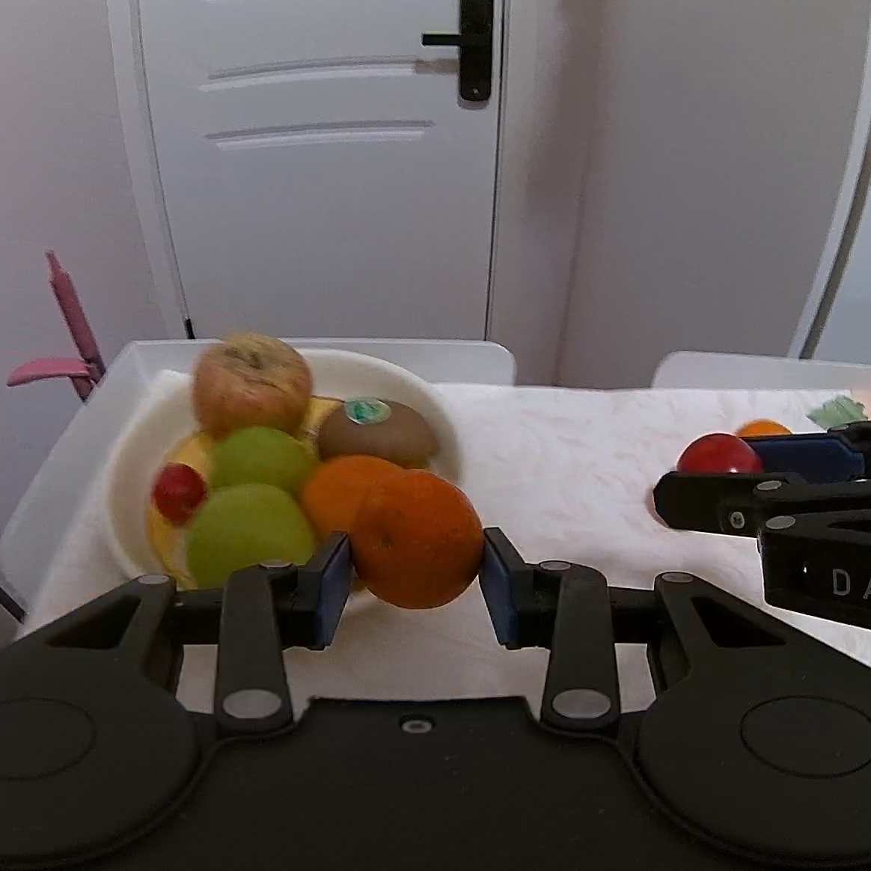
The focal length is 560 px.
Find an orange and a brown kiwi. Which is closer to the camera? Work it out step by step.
Orange: pixel (414, 534), depth ≈ 13.4 cm
Brown kiwi: pixel (364, 426), depth ≈ 29.0 cm
Compare the depths: 13.4 < 29.0
Closer: orange
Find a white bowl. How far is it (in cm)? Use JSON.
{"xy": [164, 420], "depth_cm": 31.6}
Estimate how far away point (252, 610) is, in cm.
8.5
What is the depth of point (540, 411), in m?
0.36
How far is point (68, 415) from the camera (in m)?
0.93
